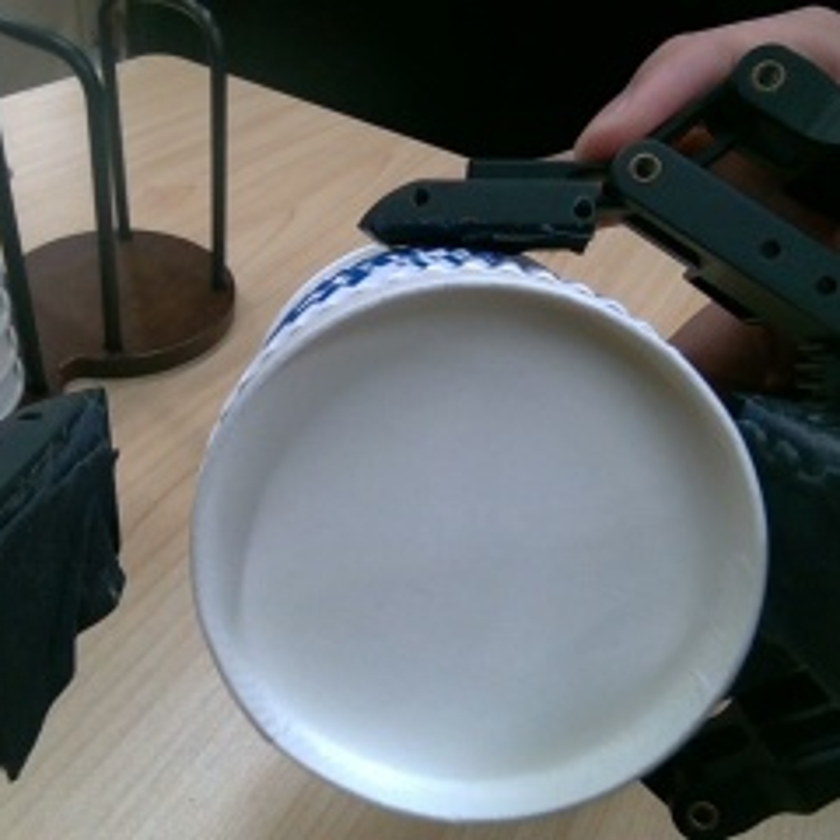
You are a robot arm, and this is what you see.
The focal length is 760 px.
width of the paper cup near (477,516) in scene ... 5.2 cm
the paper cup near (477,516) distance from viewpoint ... 7.3 cm
